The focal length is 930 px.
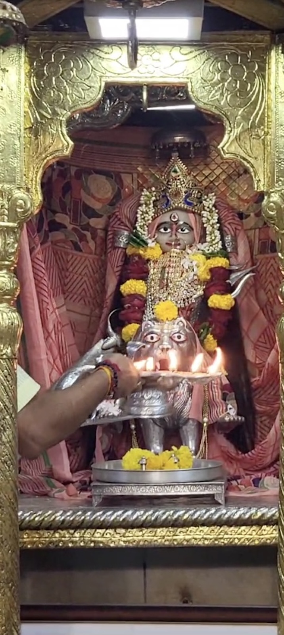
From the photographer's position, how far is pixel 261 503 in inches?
115

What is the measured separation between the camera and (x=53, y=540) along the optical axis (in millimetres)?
2775

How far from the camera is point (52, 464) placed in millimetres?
3219

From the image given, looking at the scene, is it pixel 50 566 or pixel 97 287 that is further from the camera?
pixel 97 287

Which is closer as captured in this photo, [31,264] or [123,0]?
[123,0]

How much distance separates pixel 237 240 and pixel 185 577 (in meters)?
1.28

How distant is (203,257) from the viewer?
3502 mm

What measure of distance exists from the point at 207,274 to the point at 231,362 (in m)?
0.34

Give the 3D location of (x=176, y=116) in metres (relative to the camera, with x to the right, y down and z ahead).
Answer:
(0.13, -0.74, 3.43)

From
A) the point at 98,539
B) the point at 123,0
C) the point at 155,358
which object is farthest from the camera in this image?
the point at 155,358

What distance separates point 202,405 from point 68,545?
833 mm

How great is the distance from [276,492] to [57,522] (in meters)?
0.77

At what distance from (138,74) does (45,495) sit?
1.51 meters

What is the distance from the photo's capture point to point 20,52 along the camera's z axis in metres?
2.28

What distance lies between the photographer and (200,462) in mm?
3102

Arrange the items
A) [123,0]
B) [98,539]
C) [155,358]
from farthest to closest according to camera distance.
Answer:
[155,358]
[98,539]
[123,0]

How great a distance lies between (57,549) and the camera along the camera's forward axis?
290cm

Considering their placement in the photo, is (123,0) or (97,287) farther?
(97,287)

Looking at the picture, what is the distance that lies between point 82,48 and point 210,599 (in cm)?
169

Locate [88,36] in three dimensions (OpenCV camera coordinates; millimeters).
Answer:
(-133, -694, 2289)

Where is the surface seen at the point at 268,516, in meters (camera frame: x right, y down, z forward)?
(0.38, 0.60, 2.79)

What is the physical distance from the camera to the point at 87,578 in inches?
115

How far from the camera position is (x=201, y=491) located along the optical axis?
2881 millimetres
